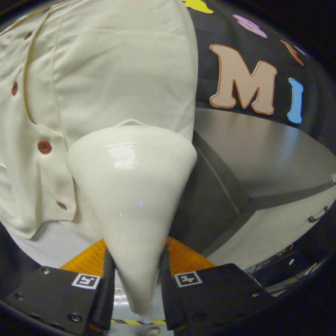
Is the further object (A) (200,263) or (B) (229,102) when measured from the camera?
(B) (229,102)

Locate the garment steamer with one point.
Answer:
[131, 186]

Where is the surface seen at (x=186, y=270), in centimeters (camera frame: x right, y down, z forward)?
(1.6, 7.4, 7.4)

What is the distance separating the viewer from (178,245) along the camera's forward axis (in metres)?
0.111

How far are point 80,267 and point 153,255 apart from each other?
0.054m

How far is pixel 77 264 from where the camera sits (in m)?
0.067

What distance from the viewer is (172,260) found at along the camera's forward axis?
0.088 meters

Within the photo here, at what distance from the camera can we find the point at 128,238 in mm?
90

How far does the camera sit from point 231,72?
0.384m

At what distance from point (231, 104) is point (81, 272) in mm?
597

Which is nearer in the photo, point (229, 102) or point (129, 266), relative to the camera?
point (129, 266)

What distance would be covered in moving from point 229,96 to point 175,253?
54.4 centimetres

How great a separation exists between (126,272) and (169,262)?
0.035 m

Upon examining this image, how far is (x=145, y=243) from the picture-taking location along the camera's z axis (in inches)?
3.58

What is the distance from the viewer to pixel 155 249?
94mm

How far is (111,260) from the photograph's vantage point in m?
0.085

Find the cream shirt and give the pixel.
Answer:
(99,79)

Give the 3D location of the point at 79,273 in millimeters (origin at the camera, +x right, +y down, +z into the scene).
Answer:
(-46, 71, 53)

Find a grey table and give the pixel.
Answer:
[272, 154]
